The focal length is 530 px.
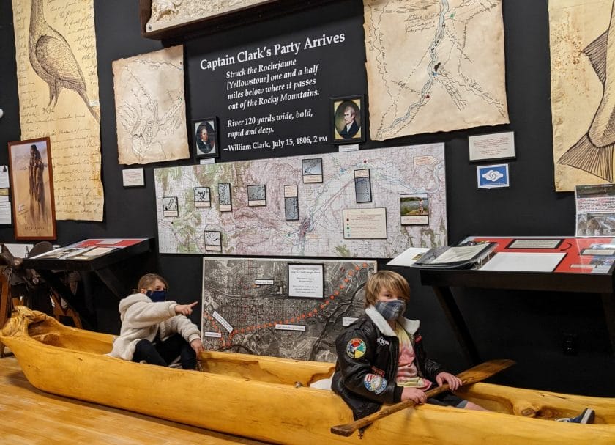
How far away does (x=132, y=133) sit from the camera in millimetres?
4465

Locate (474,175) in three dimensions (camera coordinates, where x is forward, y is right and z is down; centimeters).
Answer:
(312, 98, -27)

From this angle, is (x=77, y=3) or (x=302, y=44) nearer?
(x=302, y=44)

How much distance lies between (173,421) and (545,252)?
2253mm

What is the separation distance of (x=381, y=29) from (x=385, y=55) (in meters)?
0.16

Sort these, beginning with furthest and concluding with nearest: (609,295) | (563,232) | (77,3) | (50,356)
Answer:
1. (77,3)
2. (50,356)
3. (563,232)
4. (609,295)

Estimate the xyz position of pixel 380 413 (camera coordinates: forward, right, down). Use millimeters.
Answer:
(2229, 304, 798)

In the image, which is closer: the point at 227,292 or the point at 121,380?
the point at 121,380

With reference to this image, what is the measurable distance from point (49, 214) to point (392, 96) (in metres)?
3.55

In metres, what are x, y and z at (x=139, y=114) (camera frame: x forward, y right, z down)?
(4.39, -1.38, -0.89)

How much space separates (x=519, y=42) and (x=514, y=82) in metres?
0.21

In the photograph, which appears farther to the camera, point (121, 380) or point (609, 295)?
point (121, 380)

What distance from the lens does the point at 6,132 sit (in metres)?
5.42

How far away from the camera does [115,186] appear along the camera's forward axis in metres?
4.65

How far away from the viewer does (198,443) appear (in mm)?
2836

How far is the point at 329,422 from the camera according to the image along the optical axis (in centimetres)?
251

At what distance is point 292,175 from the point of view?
373cm

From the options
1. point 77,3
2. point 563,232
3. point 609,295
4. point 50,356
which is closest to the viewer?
point 609,295

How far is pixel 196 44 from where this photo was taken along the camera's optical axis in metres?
4.11

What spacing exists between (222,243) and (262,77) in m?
1.27

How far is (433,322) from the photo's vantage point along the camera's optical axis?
3344 millimetres

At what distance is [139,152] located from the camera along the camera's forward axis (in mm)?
4441

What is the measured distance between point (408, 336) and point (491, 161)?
1150 millimetres
